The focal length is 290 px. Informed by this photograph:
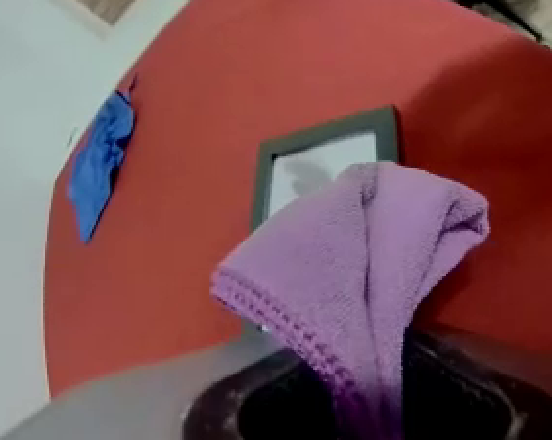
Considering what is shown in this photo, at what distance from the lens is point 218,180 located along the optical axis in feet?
0.915

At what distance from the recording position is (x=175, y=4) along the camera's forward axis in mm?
643

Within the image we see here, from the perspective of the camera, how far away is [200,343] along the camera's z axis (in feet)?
0.788

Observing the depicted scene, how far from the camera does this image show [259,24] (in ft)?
1.097

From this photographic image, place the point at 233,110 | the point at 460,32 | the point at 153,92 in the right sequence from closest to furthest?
the point at 460,32, the point at 233,110, the point at 153,92

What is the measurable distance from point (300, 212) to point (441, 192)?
54mm

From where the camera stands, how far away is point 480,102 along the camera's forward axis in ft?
0.457

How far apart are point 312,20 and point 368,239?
272 millimetres

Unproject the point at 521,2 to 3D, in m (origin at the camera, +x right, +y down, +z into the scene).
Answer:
(0.952, -0.891, 0.720)

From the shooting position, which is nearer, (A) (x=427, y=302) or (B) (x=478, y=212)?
(B) (x=478, y=212)

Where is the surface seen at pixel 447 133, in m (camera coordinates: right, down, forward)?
(0.100, -0.051, 0.150)

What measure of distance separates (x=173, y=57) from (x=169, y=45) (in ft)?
0.242

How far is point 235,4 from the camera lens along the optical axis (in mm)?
404

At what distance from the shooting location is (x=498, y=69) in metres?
0.135

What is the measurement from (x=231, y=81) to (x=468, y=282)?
0.312 m

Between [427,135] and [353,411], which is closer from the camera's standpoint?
[353,411]

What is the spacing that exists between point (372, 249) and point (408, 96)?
13.1 centimetres

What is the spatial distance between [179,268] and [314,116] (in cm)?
18.2

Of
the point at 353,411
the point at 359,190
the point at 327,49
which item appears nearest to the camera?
the point at 353,411

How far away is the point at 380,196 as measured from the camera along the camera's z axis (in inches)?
4.38

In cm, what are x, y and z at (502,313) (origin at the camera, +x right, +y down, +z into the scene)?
(10.3, 5.0, 11.2)

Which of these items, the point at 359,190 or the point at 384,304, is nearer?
the point at 384,304

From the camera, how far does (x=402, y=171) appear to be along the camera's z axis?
0.114 meters
